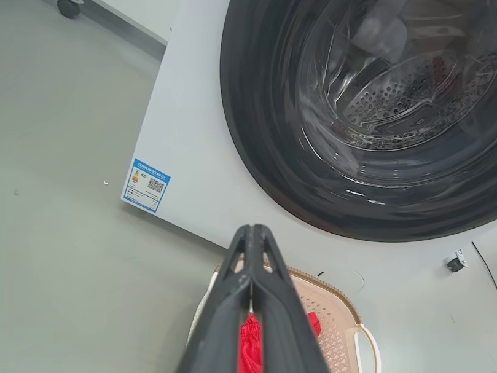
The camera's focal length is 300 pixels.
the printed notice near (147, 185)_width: 70 millimetres.
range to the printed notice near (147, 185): 566 millimetres.
